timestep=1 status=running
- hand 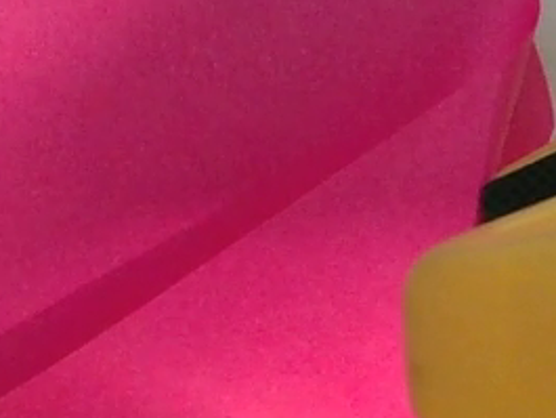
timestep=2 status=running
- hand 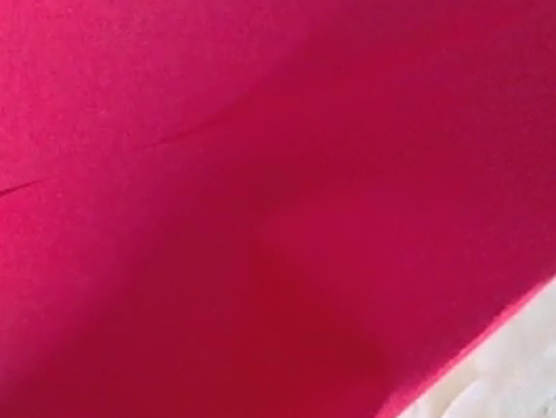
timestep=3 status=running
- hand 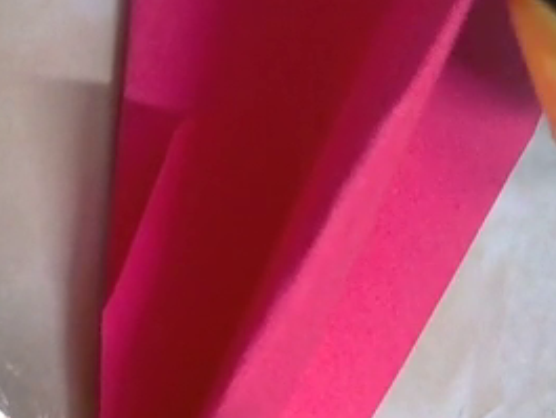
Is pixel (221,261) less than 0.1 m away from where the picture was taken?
Yep.
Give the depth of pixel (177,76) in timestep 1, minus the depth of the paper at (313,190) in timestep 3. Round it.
0.02 m.
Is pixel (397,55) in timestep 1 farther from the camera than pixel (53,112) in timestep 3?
Yep.
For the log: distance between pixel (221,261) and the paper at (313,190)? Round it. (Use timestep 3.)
0.01 m.
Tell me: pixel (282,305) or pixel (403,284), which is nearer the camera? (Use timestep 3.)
Pixel (282,305).
